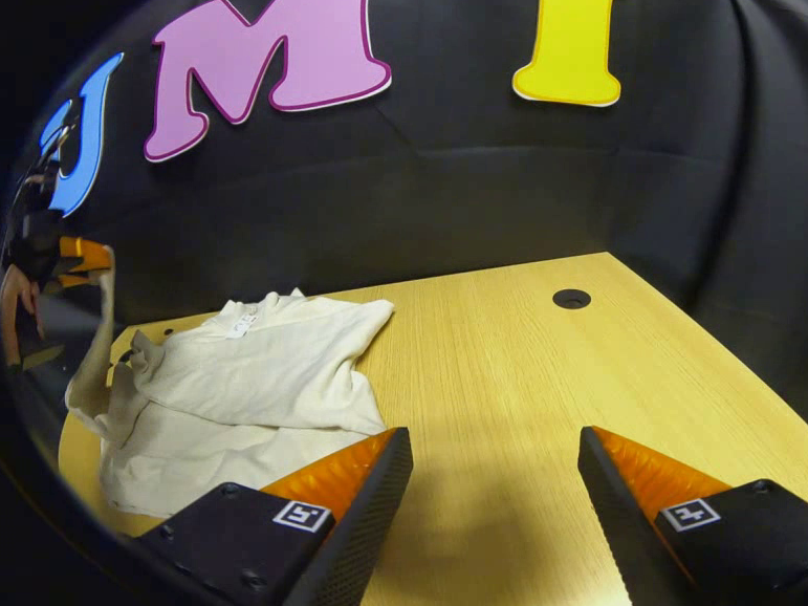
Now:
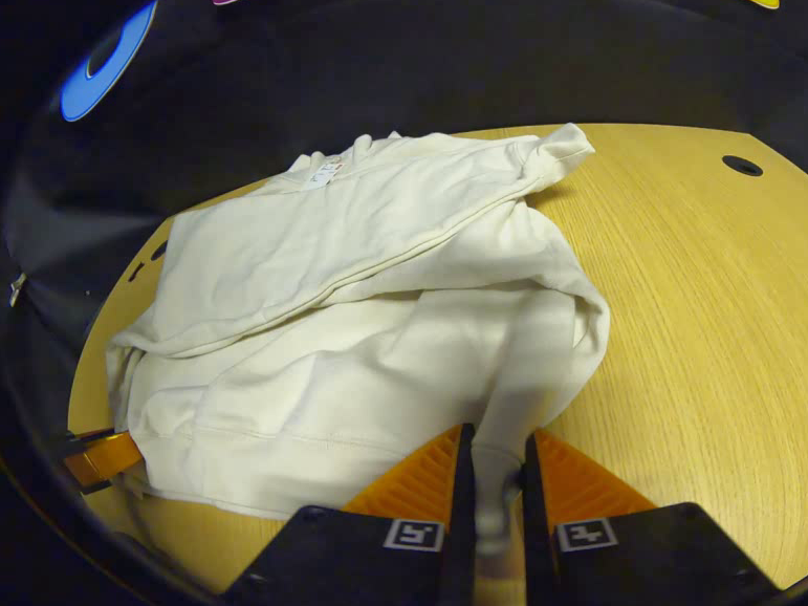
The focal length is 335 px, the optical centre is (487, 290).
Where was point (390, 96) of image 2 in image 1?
[288, 259]
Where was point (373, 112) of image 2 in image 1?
[278, 270]
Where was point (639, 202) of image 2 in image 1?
[445, 357]
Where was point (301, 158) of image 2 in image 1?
[229, 304]
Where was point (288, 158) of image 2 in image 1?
[222, 299]
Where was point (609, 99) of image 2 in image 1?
[457, 251]
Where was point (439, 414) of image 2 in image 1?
hidden
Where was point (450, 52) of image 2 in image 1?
[322, 228]
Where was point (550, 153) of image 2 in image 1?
[362, 332]
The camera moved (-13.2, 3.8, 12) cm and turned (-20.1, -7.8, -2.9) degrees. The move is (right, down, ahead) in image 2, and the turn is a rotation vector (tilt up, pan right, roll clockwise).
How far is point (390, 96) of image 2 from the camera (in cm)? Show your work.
Match in image 1: (288, 259)
Lens distortion: too large to triangulate
Depth ≈ 33.5 cm
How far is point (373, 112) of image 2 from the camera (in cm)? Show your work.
Match in image 1: (278, 270)
Lens distortion: too large to triangulate
Depth ≈ 35.4 cm
